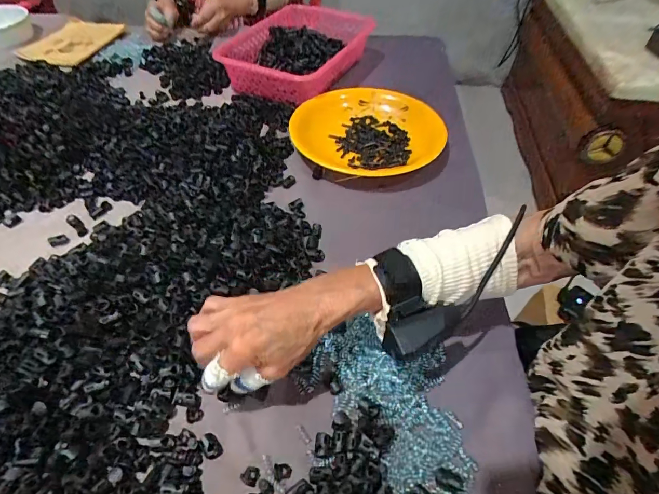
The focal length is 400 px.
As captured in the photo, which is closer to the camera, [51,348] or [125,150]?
[51,348]

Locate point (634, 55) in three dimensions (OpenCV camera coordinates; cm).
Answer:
(81.4, -51.2, 107.0)

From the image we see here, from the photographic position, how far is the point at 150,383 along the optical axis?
38.7cm

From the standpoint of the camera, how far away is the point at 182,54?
86.8 centimetres

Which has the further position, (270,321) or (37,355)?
(37,355)

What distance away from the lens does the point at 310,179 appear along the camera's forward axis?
607 mm

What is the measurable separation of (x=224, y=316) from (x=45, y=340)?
0.191m

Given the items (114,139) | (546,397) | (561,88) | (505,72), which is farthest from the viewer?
(505,72)

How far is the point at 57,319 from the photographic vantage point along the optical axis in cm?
39.5

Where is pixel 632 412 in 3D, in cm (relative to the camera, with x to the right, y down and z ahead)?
(21.4, 11.7, 28.3)

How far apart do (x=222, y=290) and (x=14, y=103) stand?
493 millimetres

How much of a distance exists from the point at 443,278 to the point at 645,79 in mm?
1004

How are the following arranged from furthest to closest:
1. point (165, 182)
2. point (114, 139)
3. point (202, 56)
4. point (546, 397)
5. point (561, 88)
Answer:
point (561, 88) > point (202, 56) > point (114, 139) > point (165, 182) > point (546, 397)

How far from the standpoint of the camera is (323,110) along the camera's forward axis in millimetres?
696

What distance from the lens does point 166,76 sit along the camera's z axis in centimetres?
81.1

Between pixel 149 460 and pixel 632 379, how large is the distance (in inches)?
15.39

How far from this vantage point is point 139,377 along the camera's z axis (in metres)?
0.394

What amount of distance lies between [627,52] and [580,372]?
3.817 feet

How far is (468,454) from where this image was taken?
35.5 centimetres

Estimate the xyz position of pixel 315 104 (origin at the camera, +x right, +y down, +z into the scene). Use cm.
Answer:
(-2.4, -24.8, 69.7)

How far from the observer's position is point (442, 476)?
13.34 inches

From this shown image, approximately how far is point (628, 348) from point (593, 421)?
77 millimetres
